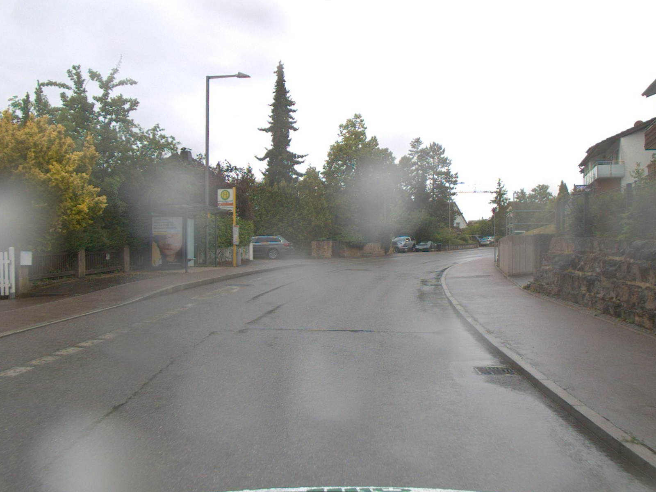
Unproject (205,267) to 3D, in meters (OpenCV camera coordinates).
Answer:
(-5.10, 0.84, 27.55)

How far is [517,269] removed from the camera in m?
25.1

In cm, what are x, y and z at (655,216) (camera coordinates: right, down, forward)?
(591, -51, 1198)

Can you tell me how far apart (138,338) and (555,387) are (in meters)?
6.06

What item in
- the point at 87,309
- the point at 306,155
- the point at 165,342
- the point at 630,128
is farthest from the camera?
the point at 306,155

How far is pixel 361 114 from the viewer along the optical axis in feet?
187

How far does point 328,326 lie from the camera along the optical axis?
39.0ft

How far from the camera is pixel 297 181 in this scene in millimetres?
55251

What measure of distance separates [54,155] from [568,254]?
13.4 m

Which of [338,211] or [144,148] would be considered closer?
[144,148]

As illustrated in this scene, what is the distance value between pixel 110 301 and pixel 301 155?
1636 inches

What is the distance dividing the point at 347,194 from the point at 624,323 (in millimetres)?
43202

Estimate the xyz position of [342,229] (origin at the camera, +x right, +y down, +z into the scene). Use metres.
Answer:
(1.17, -1.25, 51.91)

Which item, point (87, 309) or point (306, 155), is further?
point (306, 155)

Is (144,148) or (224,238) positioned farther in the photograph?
(224,238)

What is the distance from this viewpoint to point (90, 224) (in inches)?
788

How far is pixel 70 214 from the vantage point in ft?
56.5

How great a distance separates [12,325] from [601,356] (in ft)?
28.9

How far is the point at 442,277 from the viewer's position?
26.4 meters

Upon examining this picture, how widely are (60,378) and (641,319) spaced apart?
8785mm

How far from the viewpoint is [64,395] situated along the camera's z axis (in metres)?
6.40

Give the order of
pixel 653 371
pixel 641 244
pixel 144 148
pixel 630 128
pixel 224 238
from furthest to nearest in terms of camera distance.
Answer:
pixel 630 128 > pixel 224 238 > pixel 144 148 > pixel 641 244 > pixel 653 371

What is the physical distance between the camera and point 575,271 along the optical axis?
48.9 feet
